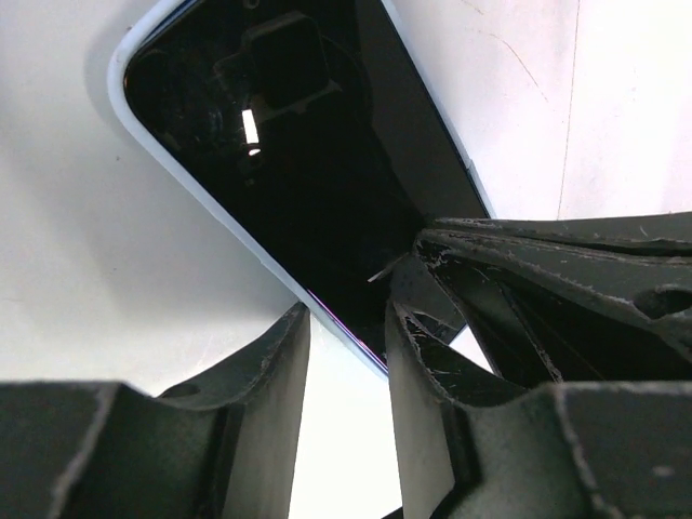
the point at 467,150 depth (from camera) = 162 mm.
farther from camera (the point at 330,227 vs the point at 29,108) = The point at 330,227.
the point at 656,145 camera range = 214 mm.
the point at 29,108–the point at 374,123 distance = 89 mm.
direct distance the point at 656,145–the point at 21,121 = 263 mm.
the point at 330,227–the point at 128,188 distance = 59 mm.
the point at 21,121 observed depth = 99 mm.
lens-to-point at 128,188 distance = 114 mm.
